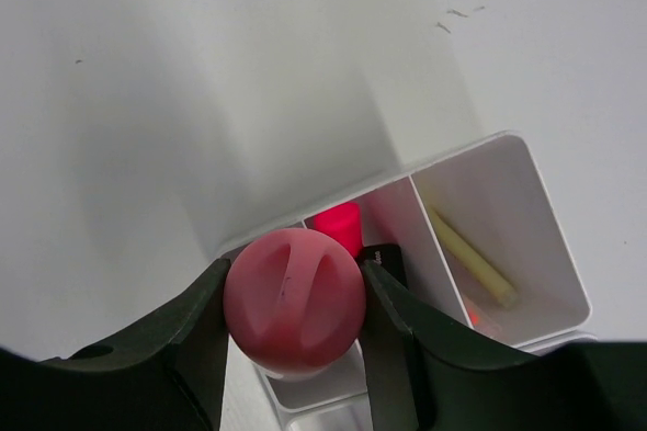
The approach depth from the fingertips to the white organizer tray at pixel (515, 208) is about 5.3 cm.
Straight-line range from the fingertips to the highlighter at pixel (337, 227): 8.0 cm.
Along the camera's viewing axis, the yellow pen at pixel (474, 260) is 24.4 cm out.
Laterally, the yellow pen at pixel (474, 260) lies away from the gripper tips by 10.0 cm right.
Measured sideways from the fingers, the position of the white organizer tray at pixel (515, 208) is 10.5 cm right.
